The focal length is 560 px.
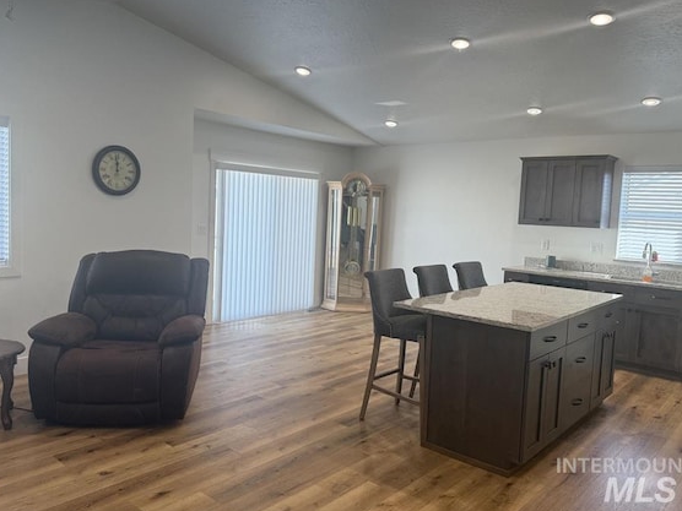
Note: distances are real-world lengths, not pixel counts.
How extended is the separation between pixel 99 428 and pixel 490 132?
5085 mm

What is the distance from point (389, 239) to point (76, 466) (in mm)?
5554

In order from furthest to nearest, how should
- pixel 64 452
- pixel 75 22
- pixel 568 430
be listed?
pixel 75 22
pixel 568 430
pixel 64 452

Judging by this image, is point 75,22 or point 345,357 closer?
point 75,22

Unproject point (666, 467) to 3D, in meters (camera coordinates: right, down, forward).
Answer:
(1.89, 1.23, 3.24)

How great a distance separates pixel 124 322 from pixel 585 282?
4218mm

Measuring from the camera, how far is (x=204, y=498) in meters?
2.69

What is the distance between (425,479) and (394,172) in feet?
17.5

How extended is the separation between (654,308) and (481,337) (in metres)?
2.88

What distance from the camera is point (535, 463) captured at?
320 centimetres

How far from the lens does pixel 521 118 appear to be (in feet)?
19.1

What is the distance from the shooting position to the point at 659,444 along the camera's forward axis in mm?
3568

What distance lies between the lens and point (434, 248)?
741cm

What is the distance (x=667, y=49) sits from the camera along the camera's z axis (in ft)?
12.8

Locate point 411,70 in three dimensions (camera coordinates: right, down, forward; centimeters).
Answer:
(63, -166, 500)

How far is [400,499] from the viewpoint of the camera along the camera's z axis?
9.06ft

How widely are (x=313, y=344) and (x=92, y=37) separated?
3439 mm

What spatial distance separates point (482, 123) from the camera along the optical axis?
6165 millimetres

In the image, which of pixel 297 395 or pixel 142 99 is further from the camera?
pixel 142 99

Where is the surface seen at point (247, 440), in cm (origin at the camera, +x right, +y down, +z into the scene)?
(-56, 111, 336)

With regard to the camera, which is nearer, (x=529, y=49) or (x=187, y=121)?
(x=529, y=49)

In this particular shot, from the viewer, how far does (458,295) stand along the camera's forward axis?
12.5 ft

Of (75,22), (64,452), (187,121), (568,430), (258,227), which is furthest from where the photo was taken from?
(258,227)
